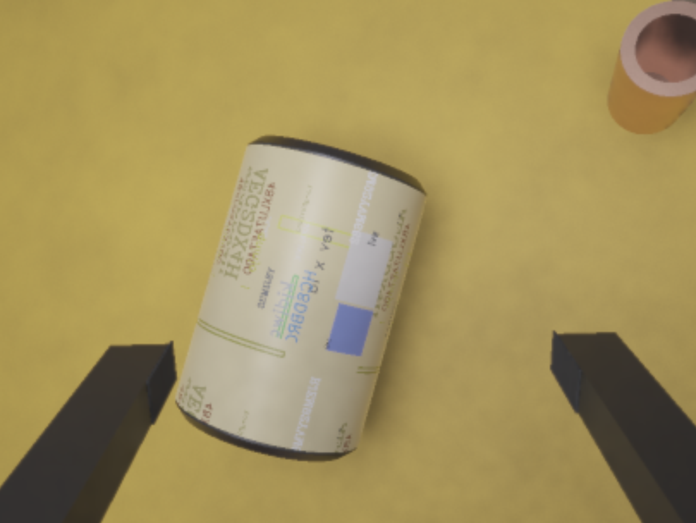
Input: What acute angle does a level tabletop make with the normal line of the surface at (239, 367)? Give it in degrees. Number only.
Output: 85
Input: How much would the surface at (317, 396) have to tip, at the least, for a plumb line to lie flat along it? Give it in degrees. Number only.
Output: 49
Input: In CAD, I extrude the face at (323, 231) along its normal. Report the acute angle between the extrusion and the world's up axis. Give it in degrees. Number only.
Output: 19
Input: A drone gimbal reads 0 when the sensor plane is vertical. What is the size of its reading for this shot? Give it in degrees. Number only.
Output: 75
